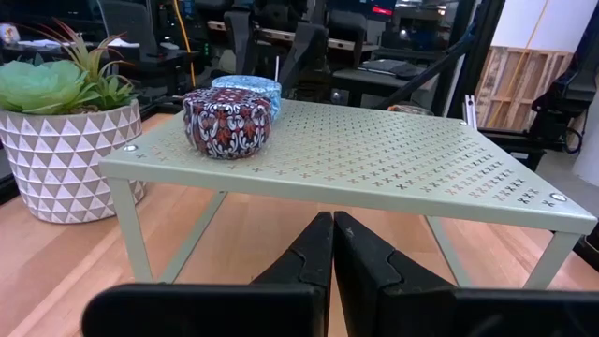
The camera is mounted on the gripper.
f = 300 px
Question: Gripper needs to face the purple patterned holder located at <227, 112>. What's the shift across and up/down?
Answer: Left 0.055 meters / up 0.026 meters

Question: What's the sideways correction so the jaws line up with the blue holder located at <263, 84>?
Answer: Left 0.043 meters

Question: Per the end effector's camera, does it need to go up or down to point at the blue holder located at <263, 84>?
Answer: Up

Question: Tell me the along-axis distance from the gripper's tips to the purple patterned holder located at <227, 112>.
Answer: 0.086 meters

